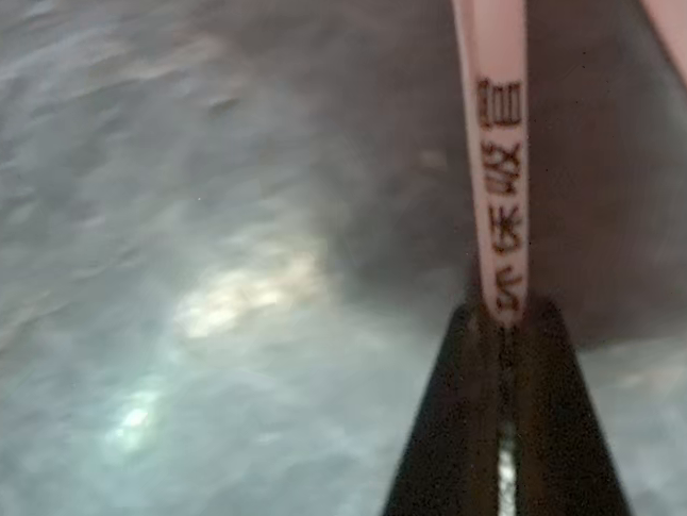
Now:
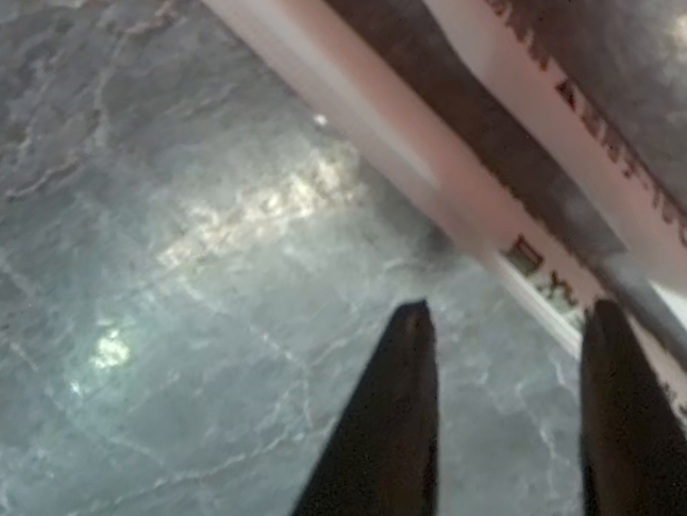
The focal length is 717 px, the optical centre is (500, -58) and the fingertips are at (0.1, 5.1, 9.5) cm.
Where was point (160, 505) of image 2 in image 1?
out of view
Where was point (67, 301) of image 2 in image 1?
[130, 390]
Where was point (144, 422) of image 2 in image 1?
out of view
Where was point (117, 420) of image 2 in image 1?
out of view
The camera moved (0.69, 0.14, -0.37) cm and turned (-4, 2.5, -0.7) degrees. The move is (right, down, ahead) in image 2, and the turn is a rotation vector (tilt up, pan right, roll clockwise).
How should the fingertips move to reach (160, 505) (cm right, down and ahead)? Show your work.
In image 1: out of view, so can't triangulate
Depth ≈ 11.7 cm
Right of the camera ≈ -5.6 cm
Down from the camera ≈ 8.6 cm
Offset = (right, down, depth) - fingertips = (-5.6, 8.6, 11.7) - (0.1, 5.1, 9.5) = (-5.7, 3.5, 2.2) cm
Would closing now pinch that exact spot? no
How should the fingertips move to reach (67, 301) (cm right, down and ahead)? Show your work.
In image 1: (130, 390)
Lens distortion: small
With the camera's turn undone = (130, 390) rotated by (4, -2.5, 0.7) degrees = (100, 328)
Shift in x = 100 - 67 = 33 px
Pixels from centre = 100 - 500 = -400 px
Depth = (focal length * move right - pixels from centre * move ahead) / shift = (717 * 0.69 - (-400) * (-0.37)) / 33 = (494.73 - 148) / 33 = 346.73 / 33 = 10.5 cm
Right of the camera ≈ -6.4 cm
Down from the camera ≈ 4.9 cm
Offset = (right, down, depth) - fingertips = (-6.4, 4.9, 10.5) - (0.1, 5.1, 9.5) = (-6.5, -0.2, 1.0) cm
Would closing now pinch that exact spot? no
